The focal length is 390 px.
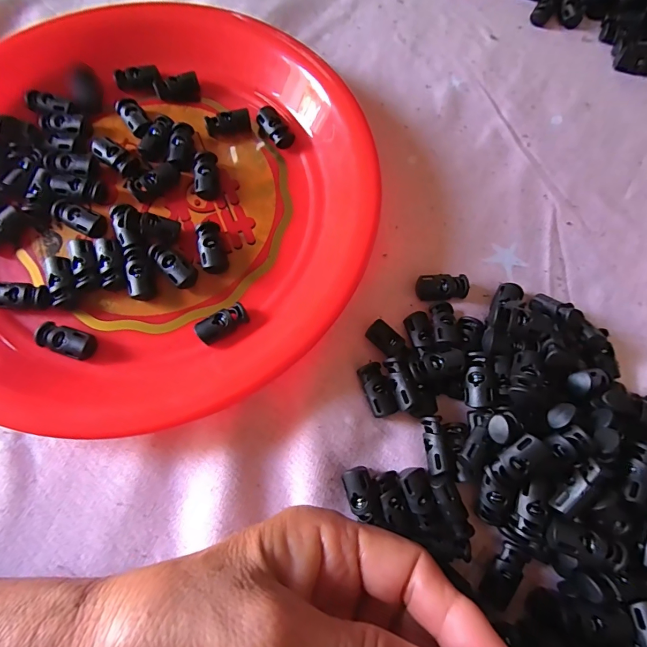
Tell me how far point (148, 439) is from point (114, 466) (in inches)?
0.77

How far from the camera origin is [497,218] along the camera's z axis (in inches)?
9.66

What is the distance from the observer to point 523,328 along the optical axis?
7.71 inches

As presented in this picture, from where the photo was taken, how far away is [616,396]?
0.616 ft

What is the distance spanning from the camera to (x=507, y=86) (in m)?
0.278

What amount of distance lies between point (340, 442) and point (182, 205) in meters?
0.160

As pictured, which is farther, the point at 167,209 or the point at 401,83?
the point at 401,83

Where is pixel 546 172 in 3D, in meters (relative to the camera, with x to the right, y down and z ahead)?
(0.145, -0.098, 0.256)

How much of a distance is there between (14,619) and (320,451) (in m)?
0.122

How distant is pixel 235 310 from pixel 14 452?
4.95 inches

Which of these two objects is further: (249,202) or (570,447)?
(249,202)

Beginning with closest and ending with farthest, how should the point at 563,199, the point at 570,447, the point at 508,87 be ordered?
the point at 570,447, the point at 563,199, the point at 508,87

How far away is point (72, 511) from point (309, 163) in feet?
0.734

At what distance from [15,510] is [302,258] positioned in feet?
0.607

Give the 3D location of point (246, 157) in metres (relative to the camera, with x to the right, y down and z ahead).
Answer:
(-0.048, -0.103, 0.244)

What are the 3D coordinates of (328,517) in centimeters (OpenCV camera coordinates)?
(0.2, 7.7, 15.6)

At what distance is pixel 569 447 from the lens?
17.3 cm

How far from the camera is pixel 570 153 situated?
0.261 meters

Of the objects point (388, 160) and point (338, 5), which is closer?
point (388, 160)

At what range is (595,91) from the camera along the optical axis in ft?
0.914

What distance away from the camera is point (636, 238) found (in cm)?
24.5

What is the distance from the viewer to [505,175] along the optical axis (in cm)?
25.5

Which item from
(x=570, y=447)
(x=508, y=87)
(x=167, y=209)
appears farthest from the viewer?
(x=508, y=87)
